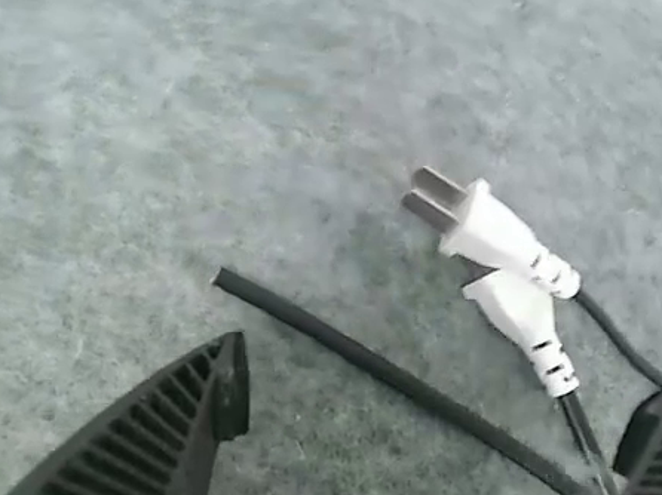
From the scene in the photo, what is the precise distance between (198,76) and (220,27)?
18 millimetres

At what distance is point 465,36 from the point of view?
21.2 centimetres

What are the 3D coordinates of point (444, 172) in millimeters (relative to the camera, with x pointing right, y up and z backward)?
(32, 21, -192)

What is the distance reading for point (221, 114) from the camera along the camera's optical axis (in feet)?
0.578

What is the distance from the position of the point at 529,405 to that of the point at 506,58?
0.108m

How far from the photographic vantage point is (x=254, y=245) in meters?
0.167

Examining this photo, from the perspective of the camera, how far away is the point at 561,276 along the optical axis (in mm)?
174

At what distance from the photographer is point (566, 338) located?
0.186 m

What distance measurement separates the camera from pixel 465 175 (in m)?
0.194

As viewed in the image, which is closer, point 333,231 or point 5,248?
point 5,248

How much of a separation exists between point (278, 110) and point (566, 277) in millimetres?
88

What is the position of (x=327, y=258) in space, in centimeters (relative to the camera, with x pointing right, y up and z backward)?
(-0.1, -0.3, -17.2)

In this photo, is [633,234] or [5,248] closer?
[5,248]

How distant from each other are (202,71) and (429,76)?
0.069 m

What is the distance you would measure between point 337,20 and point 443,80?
3.7 cm

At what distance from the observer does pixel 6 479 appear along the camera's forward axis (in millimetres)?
134

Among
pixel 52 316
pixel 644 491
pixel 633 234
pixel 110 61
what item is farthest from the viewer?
pixel 633 234

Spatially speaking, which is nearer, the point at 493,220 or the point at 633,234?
the point at 493,220

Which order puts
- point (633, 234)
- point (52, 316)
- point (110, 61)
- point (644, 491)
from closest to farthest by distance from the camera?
point (644, 491)
point (52, 316)
point (110, 61)
point (633, 234)

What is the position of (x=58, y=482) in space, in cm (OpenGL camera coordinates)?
(-3.5, -3.0, -8.5)

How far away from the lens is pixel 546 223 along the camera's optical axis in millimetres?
198

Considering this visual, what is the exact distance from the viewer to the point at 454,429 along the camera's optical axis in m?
0.167

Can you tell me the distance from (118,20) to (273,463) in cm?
12.0
